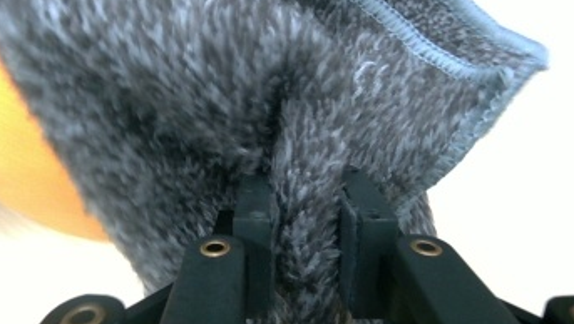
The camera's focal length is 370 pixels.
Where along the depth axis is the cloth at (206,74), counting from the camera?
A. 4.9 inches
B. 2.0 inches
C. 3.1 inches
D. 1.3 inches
C
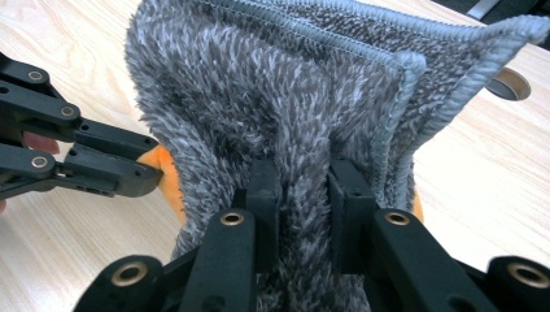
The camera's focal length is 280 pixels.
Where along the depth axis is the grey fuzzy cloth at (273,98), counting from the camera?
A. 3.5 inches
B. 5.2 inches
A
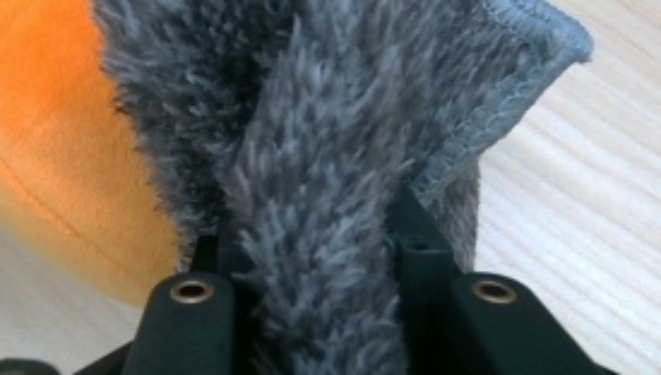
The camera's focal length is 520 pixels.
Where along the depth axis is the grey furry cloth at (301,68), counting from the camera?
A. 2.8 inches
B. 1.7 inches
A
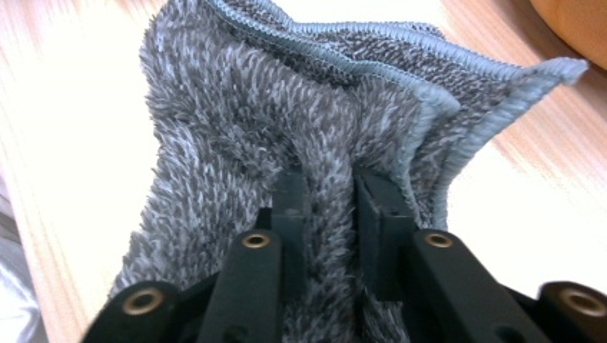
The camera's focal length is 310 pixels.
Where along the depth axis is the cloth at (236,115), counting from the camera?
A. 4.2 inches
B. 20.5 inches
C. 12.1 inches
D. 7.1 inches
A
